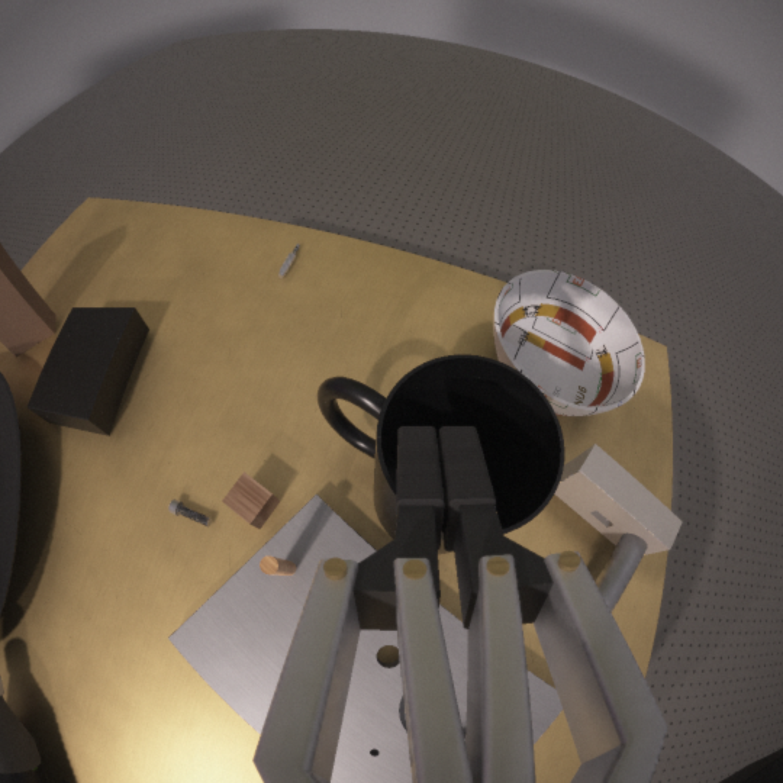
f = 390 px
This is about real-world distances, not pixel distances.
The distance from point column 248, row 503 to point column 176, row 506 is 5.3cm.
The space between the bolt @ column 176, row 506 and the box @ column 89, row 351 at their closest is 7.8cm.
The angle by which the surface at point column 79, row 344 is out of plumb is 90°.
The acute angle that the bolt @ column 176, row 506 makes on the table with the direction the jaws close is 14°.
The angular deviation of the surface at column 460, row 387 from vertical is 0°.
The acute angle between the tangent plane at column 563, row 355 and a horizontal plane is 0°.
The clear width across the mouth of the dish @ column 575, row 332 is 11.2cm.
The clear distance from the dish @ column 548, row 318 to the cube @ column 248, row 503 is 15.7cm.
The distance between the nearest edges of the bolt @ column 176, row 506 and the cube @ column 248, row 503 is 1.5cm.
